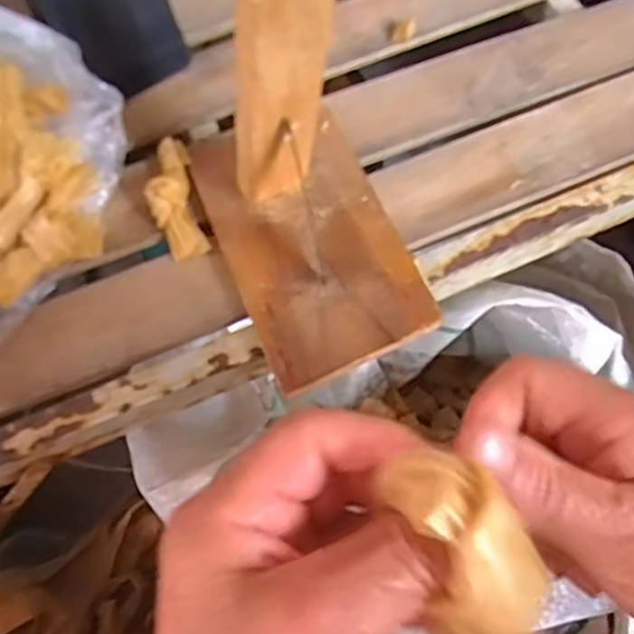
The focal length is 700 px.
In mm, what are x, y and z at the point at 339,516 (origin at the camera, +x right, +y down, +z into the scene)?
(7, 61, 215)

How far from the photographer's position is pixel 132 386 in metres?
0.394

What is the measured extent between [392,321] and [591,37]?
26.7cm

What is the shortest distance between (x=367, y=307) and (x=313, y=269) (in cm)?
3.9

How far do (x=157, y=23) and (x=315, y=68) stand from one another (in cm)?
18.1

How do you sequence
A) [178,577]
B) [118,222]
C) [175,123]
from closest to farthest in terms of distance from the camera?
[178,577] → [118,222] → [175,123]

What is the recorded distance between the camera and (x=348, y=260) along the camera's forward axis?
0.412 metres

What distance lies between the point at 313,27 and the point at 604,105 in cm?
25.7

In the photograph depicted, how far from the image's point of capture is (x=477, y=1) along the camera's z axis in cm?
51.4

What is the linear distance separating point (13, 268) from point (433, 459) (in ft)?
0.998

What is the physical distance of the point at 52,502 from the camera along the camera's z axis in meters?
0.729

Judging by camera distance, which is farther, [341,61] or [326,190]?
[341,61]

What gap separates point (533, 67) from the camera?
19.02 inches

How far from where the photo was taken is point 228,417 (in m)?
0.495

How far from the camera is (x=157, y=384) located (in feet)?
1.292

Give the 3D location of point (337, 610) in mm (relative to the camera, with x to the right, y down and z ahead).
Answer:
(5, 70, 169)

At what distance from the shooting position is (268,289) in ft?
1.336

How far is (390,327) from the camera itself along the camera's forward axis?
0.395 metres

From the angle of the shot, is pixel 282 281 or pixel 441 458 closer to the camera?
pixel 441 458

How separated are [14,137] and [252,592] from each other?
34.6cm

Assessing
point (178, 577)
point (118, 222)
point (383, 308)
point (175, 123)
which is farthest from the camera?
point (175, 123)

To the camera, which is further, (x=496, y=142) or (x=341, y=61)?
(x=341, y=61)

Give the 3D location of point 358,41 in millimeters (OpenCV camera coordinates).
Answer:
(30, -201, 508)
